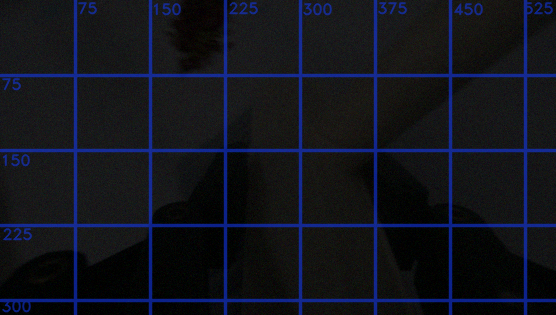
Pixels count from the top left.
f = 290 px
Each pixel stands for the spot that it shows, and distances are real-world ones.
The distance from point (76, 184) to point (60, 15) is 0.184 m.
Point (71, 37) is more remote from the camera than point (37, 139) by 0.039 m.
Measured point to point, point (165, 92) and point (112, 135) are 0.047 m apart.
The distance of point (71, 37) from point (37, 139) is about 0.101 m.
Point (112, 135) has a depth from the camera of 0.197 m.
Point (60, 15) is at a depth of 0.265 m.
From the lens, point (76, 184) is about 0.187 m away.
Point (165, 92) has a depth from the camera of 0.202 m.
